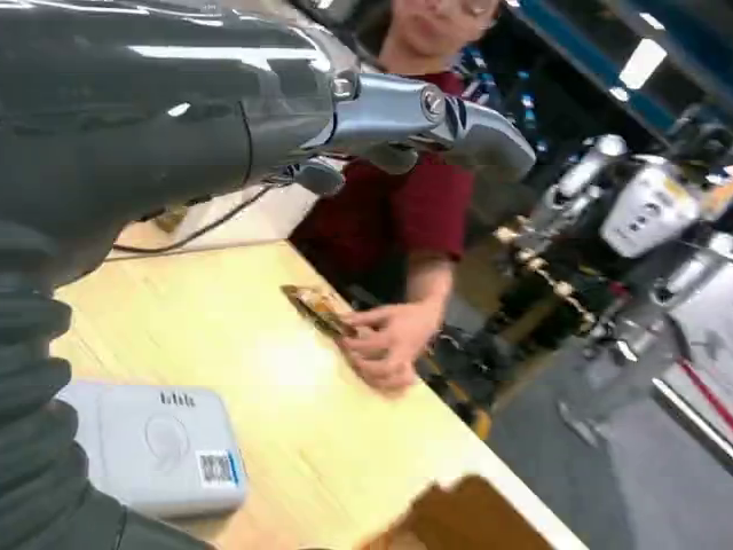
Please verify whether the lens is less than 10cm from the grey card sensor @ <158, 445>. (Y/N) N
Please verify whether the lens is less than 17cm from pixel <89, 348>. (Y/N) N
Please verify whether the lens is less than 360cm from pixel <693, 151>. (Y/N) Y
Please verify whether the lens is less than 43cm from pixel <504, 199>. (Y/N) N
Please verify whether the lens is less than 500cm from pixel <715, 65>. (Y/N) Y
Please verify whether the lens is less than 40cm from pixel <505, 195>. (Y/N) N
